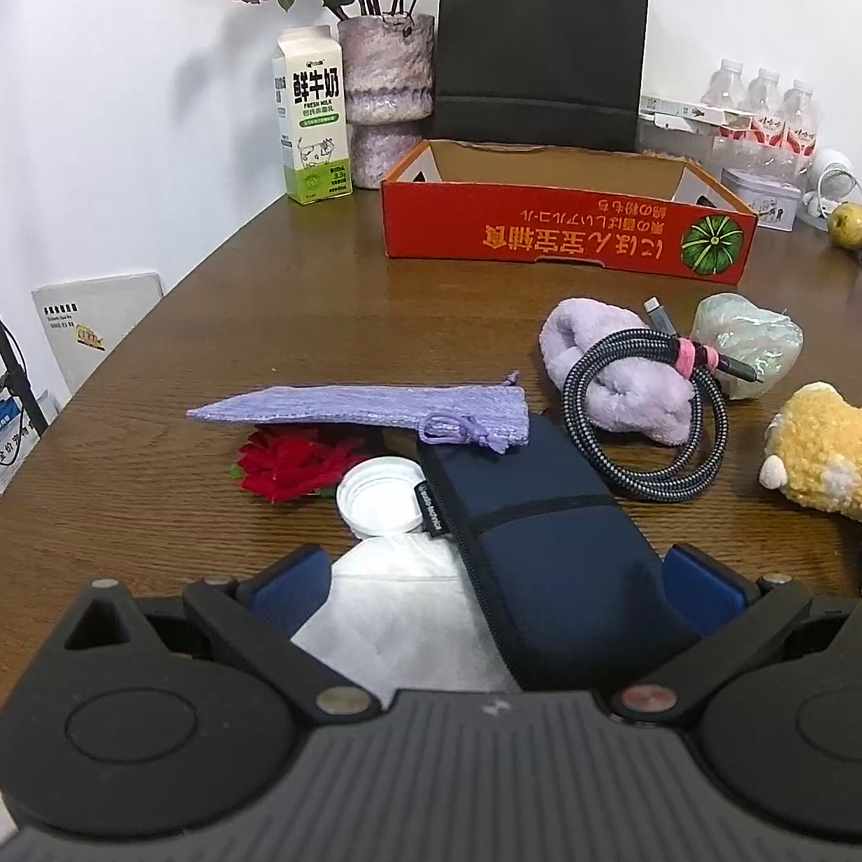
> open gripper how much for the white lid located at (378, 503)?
around 3.3 centimetres
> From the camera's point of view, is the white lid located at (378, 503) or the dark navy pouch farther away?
the white lid
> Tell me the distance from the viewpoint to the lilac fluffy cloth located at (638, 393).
around 23.9 centimetres
